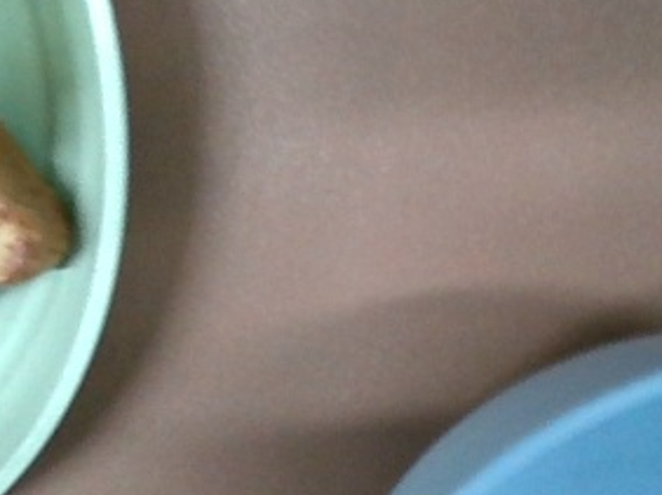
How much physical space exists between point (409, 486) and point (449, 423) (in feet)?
0.14

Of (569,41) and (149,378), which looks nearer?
(569,41)

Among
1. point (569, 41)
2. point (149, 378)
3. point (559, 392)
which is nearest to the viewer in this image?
point (559, 392)

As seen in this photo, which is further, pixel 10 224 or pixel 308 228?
pixel 308 228

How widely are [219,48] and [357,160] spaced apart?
3.2cm

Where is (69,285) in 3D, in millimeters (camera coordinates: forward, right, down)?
(168, -47, 7)

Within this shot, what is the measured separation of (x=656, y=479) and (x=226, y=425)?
0.09 m

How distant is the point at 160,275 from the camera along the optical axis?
181mm

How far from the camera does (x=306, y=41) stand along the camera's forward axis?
16.8 cm

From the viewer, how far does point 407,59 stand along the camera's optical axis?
6.58 inches

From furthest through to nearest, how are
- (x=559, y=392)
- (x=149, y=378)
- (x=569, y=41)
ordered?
(x=149, y=378), (x=569, y=41), (x=559, y=392)

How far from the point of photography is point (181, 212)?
0.18 meters

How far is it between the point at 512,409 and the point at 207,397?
0.224 ft

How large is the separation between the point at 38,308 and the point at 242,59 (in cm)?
6.0

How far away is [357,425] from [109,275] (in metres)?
0.06

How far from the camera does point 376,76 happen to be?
16.8 cm

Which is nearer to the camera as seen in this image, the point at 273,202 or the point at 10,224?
the point at 10,224

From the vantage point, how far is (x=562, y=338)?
0.18 meters

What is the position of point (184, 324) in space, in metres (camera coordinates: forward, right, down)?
(0.183, -0.029, 0.016)

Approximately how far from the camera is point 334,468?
187 mm

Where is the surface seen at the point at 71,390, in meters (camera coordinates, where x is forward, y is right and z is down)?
(0.158, -0.045, 0.025)

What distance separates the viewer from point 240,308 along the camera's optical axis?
18.1 centimetres

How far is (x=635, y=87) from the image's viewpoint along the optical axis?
0.16 m
